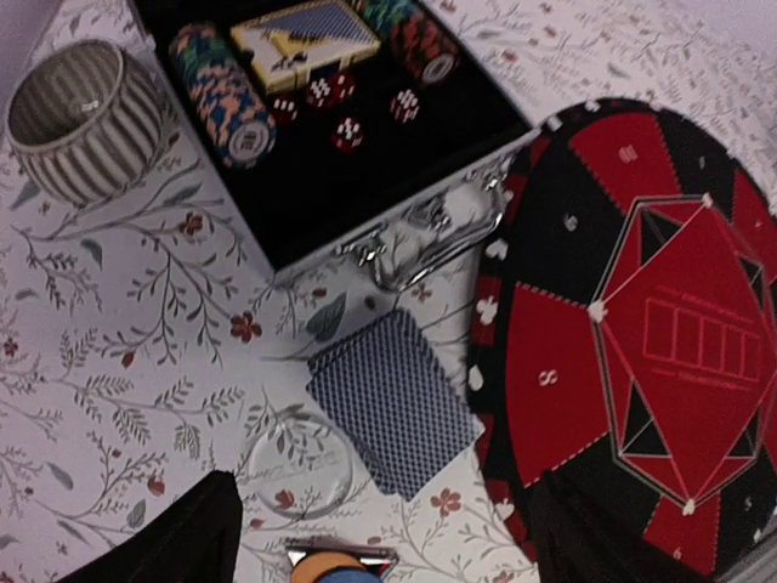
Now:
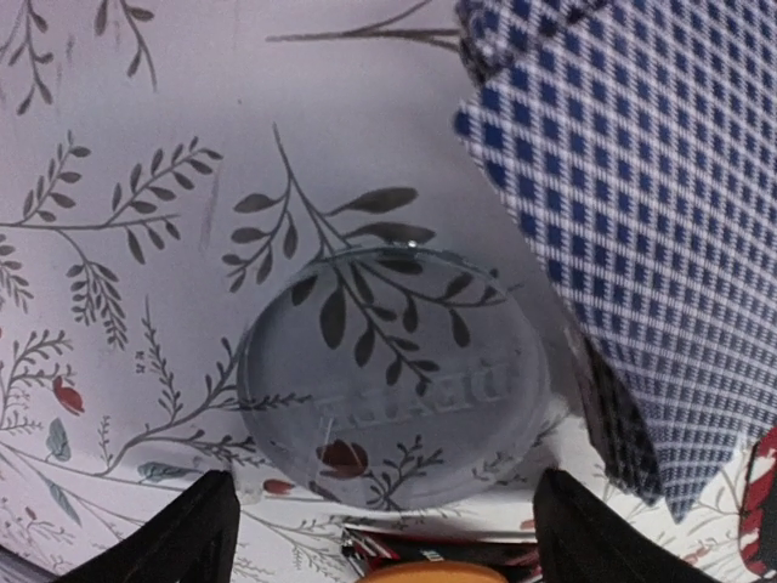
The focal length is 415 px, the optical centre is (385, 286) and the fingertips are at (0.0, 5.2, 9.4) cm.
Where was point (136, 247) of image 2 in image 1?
[210, 421]
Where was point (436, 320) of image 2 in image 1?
[312, 442]
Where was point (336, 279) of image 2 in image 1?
[281, 431]
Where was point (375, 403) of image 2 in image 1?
[295, 471]
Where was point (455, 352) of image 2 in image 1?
[319, 452]
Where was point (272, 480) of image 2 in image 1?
[255, 519]
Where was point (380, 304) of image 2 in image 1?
[295, 438]
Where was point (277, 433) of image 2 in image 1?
[259, 490]
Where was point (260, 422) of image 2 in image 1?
[254, 485]
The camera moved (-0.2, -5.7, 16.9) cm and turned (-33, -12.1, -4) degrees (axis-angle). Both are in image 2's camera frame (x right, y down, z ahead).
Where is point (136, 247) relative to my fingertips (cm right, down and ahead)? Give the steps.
In image 1: (210, 421)
Lens distortion: significant, but it mostly cancels in the depth
Corrected for the turn = (210, 421) rotated by (33, 12.1, 4) degrees = (309, 165)
Shift in x = 309 - 136 = 173 px
Pixels from centre = 309 - 385 = -76 px
Depth = (focal length * move right - pixels from centre * move ahead) / shift = (415 * (-0.2) - (-76) * 16.9) / 173 = (-83 - (-1284.4)) / 173 = 1201.4 / 173 = 6.9 cm
Right of the camera: about -4.8 cm
Down from the camera: about -0.7 cm
Offset = (right, down, depth) - fingertips = (-4.8, -0.7, 6.9) - (0.0, 5.2, 9.4) = (-4.8, -5.9, -2.5) cm
Would closing now pinch that exact spot? no
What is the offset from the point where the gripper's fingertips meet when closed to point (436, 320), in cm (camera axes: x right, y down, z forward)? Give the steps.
In image 1: (312, 442)
Lens distortion: too large to triangulate
Depth: about 7.7 cm
Right of the camera = (x - centre x) * depth / focal length = (436 - 385) * 7.7 / 415 = 0.9 cm
Down from the camera = (y - centre y) * depth / focal length = (320 - 286) * 7.7 / 415 = 0.6 cm
Offset = (right, down, depth) - fingertips = (0.9, 0.6, 7.7) - (0.0, 5.2, 9.4) = (0.9, -4.6, -1.7) cm
Would closing now pinch that exact spot? no
